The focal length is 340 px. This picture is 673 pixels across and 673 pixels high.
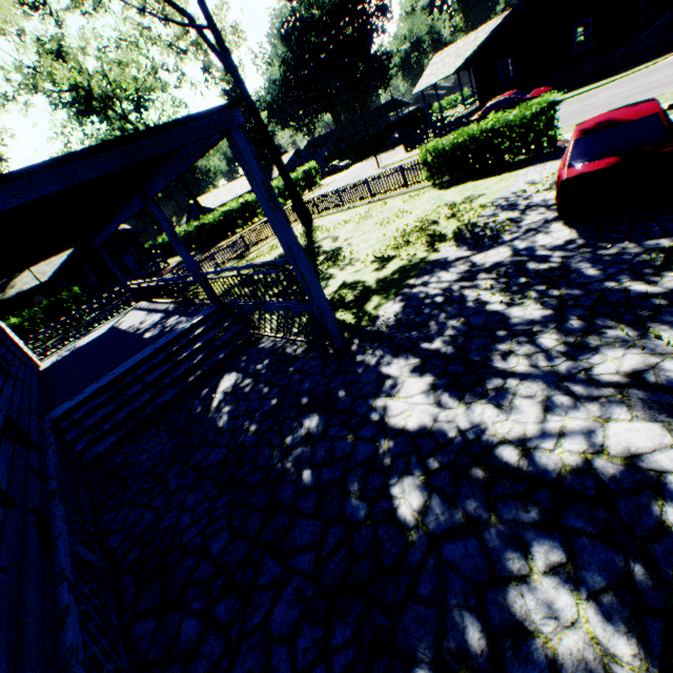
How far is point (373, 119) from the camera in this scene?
67500 mm

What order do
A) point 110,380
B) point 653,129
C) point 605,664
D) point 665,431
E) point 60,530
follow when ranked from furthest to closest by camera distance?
point 110,380
point 653,129
point 60,530
point 665,431
point 605,664

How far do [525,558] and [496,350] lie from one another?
2854mm

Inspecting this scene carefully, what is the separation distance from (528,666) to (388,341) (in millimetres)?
4679

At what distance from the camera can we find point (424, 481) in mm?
3746

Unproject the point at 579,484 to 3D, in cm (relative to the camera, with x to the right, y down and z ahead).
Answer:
(223, 135, 308)

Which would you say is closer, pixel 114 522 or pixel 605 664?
pixel 605 664

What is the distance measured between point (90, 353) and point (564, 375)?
13.9 m

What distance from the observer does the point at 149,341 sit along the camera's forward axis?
990cm

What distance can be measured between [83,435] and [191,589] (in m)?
6.99

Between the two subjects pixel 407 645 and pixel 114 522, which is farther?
pixel 114 522

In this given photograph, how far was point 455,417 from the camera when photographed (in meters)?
4.28

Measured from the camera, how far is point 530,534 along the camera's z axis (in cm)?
292

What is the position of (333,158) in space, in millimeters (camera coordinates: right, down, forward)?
(-483, -32741, 61812)

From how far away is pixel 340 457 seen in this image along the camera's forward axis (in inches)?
178

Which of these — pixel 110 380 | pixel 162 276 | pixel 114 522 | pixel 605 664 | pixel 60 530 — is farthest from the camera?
pixel 162 276

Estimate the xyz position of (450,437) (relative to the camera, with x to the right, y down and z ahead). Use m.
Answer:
(1.38, 1.23, 4.07)

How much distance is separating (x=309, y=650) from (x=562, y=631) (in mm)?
1991

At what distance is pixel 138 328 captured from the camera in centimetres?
1213

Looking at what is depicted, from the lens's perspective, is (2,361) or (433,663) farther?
(2,361)

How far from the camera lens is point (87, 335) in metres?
15.5

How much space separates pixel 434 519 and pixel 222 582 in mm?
2458

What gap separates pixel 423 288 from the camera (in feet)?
25.1
